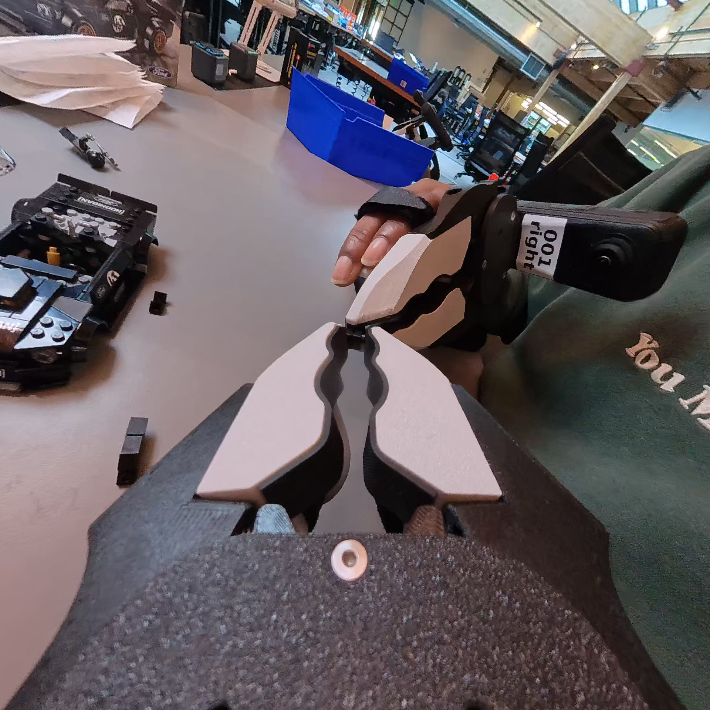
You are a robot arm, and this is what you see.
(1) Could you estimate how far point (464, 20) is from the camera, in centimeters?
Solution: 478.1 cm
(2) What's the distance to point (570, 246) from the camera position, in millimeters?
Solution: 180 mm
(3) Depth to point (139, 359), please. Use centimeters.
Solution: 19.3 cm
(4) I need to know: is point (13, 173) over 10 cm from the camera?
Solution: yes
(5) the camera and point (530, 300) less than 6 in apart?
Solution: no
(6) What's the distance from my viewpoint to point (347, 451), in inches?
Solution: 8.4 in
